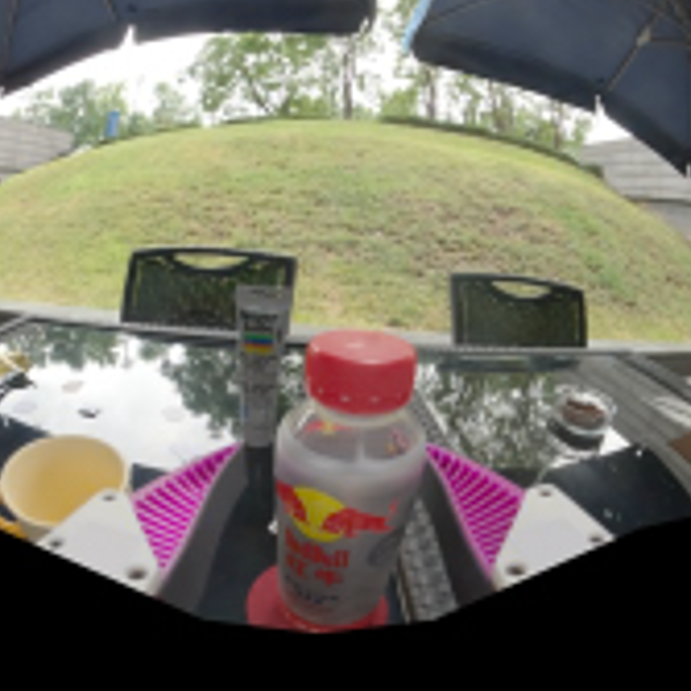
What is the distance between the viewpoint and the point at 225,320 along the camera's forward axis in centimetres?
85.3

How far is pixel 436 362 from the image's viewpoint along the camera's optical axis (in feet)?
2.126

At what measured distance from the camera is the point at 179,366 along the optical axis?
20.41 inches

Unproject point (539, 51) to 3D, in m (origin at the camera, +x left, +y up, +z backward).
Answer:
(-1.081, 1.477, -1.180)

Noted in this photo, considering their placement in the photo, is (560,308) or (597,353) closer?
(597,353)

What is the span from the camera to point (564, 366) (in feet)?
2.170

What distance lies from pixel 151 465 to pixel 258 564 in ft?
0.492

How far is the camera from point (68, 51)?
1.006 metres

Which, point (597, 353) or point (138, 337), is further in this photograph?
point (597, 353)

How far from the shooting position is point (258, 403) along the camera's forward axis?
0.337 metres

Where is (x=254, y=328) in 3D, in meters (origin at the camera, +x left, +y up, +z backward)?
(0.080, 0.014, -0.315)

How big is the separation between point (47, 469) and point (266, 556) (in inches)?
6.37

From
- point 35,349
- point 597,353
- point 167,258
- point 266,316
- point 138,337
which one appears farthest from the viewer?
point 167,258

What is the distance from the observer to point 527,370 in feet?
2.074

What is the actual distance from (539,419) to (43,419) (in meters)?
0.639

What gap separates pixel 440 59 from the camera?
1310 millimetres

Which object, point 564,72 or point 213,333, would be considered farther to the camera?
point 564,72

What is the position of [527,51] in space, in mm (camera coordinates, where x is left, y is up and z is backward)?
(-1013, 1480, -1212)

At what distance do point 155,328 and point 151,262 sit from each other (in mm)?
314

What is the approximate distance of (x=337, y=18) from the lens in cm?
112.9

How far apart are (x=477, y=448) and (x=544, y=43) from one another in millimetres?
1980

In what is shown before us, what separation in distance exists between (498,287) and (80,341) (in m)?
0.986

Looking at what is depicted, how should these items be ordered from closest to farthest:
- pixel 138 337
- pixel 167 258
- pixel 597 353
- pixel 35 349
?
pixel 35 349, pixel 138 337, pixel 597 353, pixel 167 258
